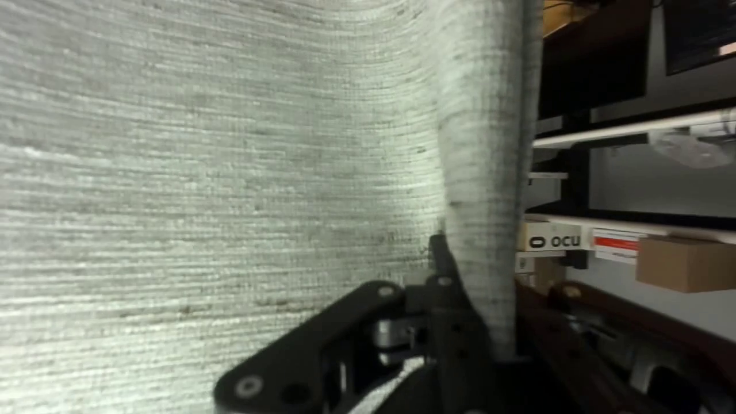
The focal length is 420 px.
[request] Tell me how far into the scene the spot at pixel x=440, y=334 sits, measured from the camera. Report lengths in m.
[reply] Estimated at 0.09 meters.
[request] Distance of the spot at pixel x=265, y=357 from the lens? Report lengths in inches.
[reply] 4 inches or so.
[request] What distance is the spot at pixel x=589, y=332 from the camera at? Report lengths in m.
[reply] Approximately 0.11 meters.
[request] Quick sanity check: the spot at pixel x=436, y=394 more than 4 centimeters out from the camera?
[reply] Yes.
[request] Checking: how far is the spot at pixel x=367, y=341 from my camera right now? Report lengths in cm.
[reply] Maybe 11 centimeters.
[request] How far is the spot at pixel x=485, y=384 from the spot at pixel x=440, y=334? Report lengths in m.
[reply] The distance is about 0.02 meters.
